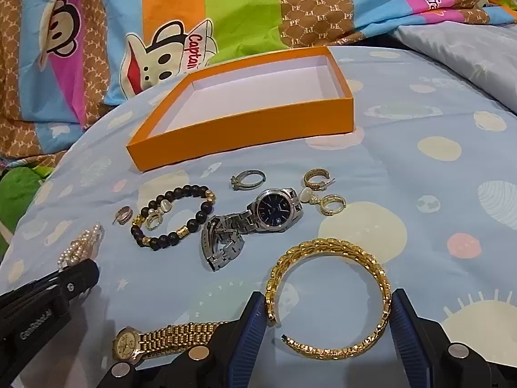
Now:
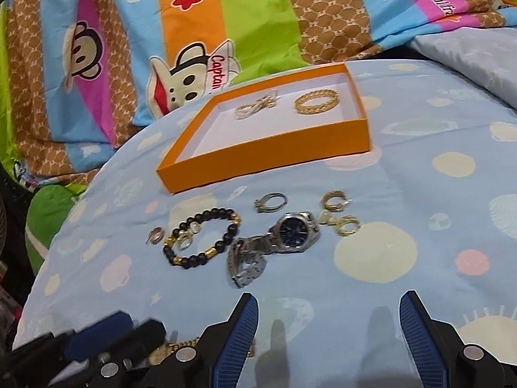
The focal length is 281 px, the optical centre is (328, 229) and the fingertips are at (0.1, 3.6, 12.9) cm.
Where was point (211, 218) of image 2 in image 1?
[183, 195]
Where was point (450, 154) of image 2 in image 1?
[435, 139]
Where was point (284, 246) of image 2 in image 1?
[263, 224]
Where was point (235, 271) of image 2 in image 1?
[210, 251]
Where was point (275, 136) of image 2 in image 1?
[254, 112]
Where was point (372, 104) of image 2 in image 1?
[354, 87]
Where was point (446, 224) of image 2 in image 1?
[435, 207]
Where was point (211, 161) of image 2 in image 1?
[184, 137]
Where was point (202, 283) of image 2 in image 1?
[173, 265]
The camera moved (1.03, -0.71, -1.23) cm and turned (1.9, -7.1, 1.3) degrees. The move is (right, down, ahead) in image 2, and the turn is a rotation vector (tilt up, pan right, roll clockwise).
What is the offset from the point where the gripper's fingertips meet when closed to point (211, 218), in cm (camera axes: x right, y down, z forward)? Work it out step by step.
Match in image 1: (183, 195)
Lens distortion: too large to triangulate
Depth by eye ≈ 21.8 cm
Right of the camera ≈ -9.7 cm
Down from the camera ≈ -0.9 cm
Offset = (right, down, depth) - fingertips = (-9.7, -0.9, 21.8) - (0.1, 3.6, 12.9) = (-9.8, -4.5, 8.9) cm
Would closing now pinch that exact spot? no
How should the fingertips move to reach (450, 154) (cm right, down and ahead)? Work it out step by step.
Match in image 1: (435, 139)
Lens distortion: too large to triangulate
Depth by eye ≈ 21.4 cm
Right of the camera ≈ 10.2 cm
Down from the camera ≈ -6.2 cm
Offset = (right, down, depth) - fingertips = (10.2, -6.2, 21.4) - (0.1, 3.6, 12.9) = (10.1, -9.8, 8.5) cm
Would closing now pinch that exact spot? no
